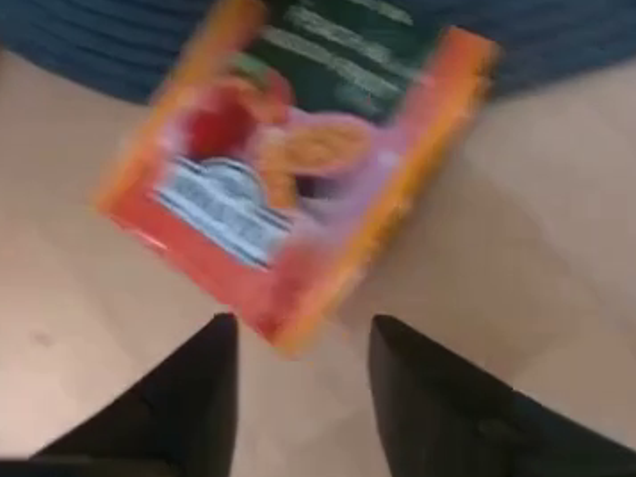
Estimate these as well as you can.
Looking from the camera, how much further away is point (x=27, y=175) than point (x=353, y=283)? 2.3 cm
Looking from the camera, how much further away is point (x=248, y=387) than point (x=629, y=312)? 2.2 cm
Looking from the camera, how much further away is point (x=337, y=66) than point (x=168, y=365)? 5.4 cm
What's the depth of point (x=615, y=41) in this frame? 11.9 cm
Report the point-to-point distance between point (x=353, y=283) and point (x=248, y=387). 3.8 cm
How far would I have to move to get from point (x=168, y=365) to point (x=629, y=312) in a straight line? 9.3 cm
